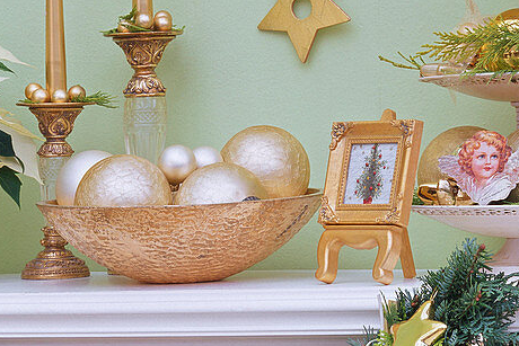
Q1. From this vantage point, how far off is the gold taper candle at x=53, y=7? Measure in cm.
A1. 212.5cm

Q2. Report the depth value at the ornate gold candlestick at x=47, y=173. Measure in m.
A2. 2.146m

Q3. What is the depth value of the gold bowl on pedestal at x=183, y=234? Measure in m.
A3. 1.963m

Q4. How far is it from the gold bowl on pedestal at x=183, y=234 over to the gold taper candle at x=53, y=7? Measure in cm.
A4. 36.6cm

